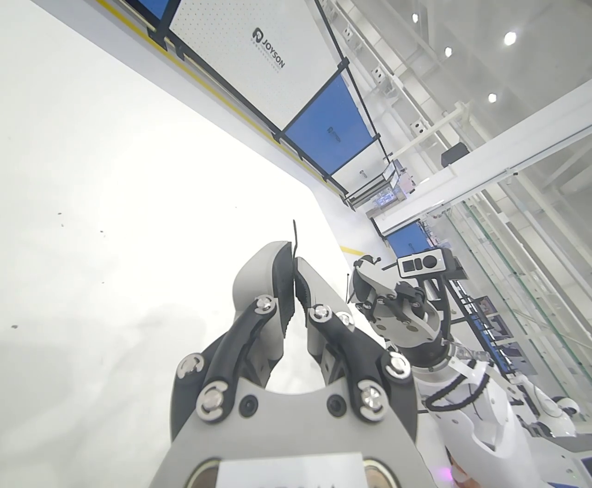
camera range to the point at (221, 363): 7.0 cm
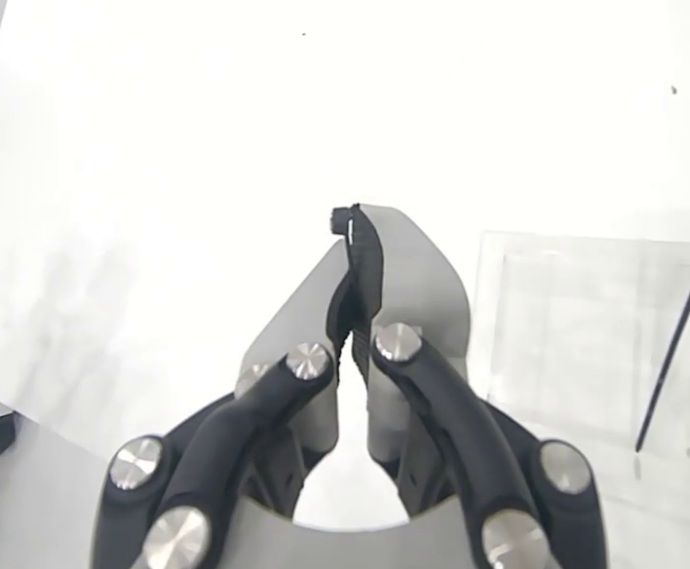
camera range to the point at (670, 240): 19.5 cm
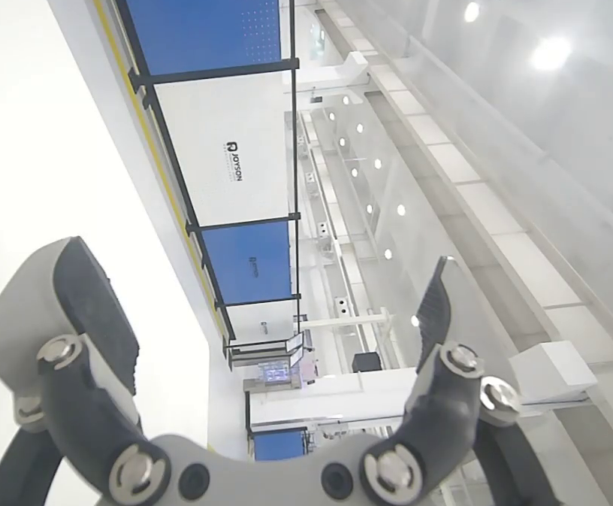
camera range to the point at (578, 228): 385.2 cm
